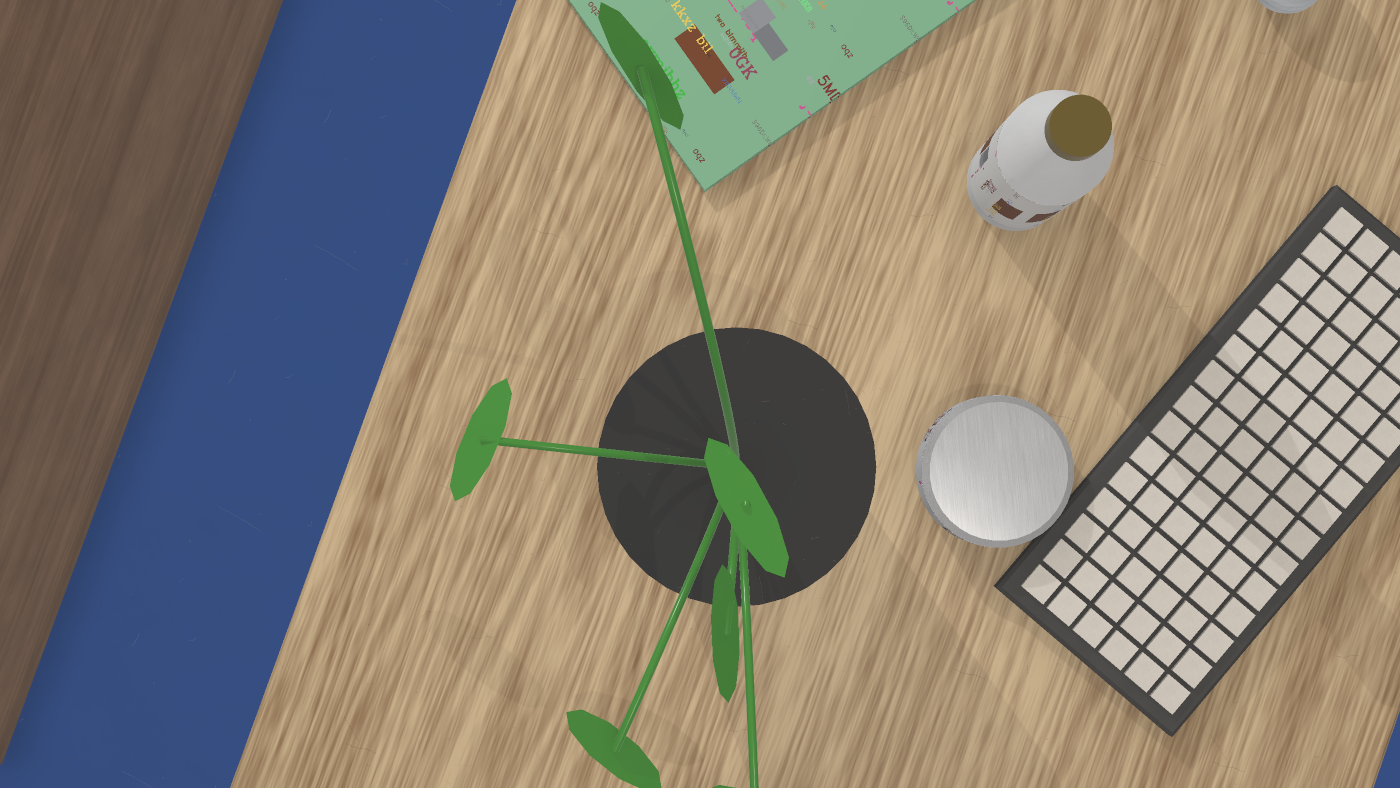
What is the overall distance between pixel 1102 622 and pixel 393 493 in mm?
409

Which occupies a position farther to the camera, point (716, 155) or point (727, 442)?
point (716, 155)

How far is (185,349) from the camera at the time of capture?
5.747ft

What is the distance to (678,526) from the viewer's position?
0.93 meters

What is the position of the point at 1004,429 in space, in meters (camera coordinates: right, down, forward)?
(0.169, 0.020, 1.024)

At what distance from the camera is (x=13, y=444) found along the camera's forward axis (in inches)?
58.25

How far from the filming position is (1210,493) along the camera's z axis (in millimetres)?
1041

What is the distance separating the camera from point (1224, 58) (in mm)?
1067

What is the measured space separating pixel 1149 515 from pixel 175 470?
103.1 centimetres

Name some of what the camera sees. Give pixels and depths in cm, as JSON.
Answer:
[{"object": "keyboard", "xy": [1231, 473], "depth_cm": 104.2}]

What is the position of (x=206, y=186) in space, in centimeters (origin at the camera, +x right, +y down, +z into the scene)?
(-46.4, -19.5, 173.3)

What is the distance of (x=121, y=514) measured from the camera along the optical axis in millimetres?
1746

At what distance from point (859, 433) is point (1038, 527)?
0.15 metres

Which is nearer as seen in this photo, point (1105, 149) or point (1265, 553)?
point (1105, 149)

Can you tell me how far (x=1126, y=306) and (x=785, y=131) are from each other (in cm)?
22.1

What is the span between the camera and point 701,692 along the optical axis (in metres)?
1.05

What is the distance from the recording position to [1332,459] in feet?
3.43

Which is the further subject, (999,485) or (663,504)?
(999,485)
